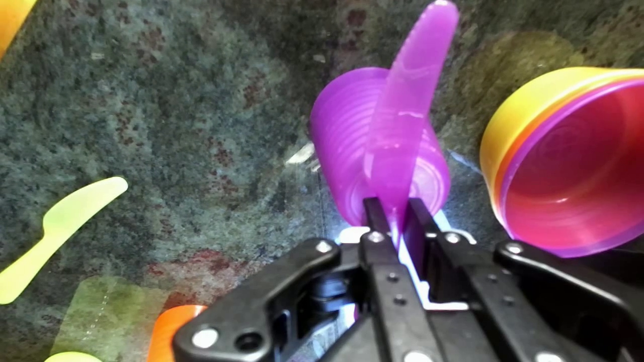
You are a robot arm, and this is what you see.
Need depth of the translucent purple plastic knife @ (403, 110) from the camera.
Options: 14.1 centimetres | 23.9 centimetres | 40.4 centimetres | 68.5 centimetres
14.1 centimetres
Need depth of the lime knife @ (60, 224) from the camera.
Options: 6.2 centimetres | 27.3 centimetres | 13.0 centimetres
27.3 centimetres
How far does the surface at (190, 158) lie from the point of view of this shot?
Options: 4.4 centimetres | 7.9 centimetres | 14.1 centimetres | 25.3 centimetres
25.3 centimetres
